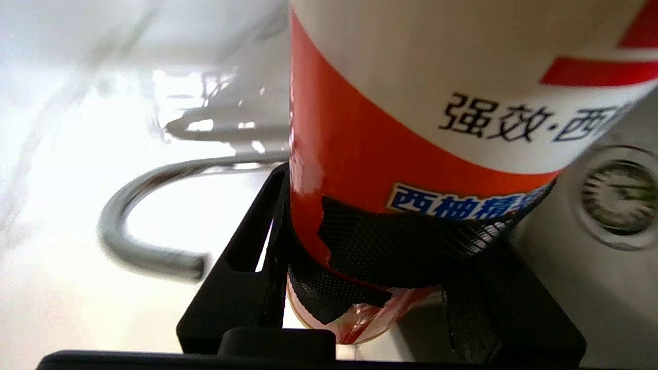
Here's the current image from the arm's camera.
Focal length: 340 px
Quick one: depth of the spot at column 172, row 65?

Looks like 41.7 cm.

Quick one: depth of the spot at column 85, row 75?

Looks like 40.2 cm.

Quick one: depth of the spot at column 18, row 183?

Looks like 44.5 cm.

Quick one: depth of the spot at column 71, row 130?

Looks like 42.6 cm.

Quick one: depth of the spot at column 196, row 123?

Looks like 45.6 cm.

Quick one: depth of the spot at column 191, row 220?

Looks like 51.6 cm.

